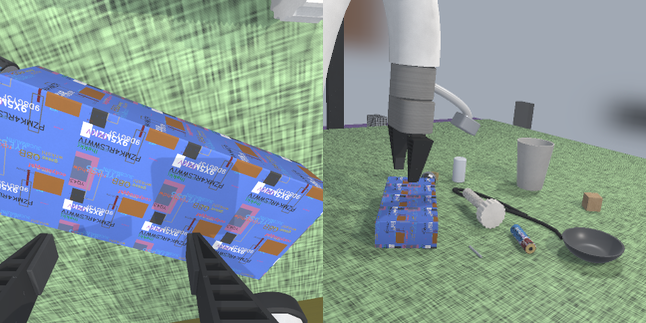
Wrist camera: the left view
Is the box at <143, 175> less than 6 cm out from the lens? No.
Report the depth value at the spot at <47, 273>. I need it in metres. The depth is 0.102 m.
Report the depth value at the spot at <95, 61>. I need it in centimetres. Close to 13.7 cm.
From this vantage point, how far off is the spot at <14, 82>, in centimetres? About 10.2 cm from the camera.
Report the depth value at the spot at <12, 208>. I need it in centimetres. Roughly 13.6 cm from the viewpoint.
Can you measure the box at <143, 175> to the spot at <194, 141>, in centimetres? Looks like 3.5 cm.
